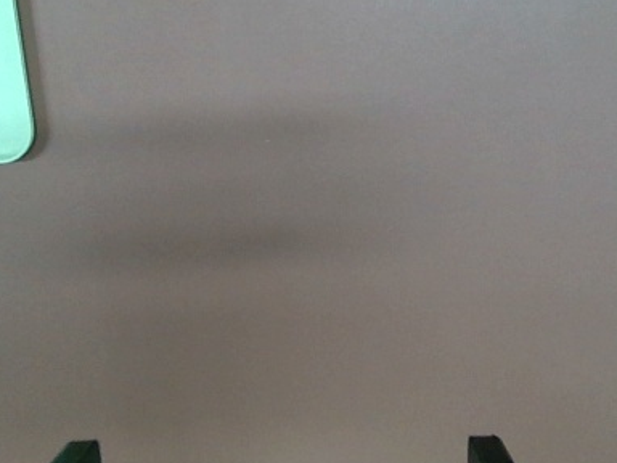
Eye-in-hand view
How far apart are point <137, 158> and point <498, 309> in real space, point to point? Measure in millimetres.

~377mm.

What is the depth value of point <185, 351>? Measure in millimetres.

~652mm.

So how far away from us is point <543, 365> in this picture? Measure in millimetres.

~617mm.

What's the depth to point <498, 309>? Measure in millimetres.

~603mm.

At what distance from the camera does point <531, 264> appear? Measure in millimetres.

~586mm.

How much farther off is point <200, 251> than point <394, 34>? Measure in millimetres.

~82mm.

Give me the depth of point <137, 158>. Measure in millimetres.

~592mm.

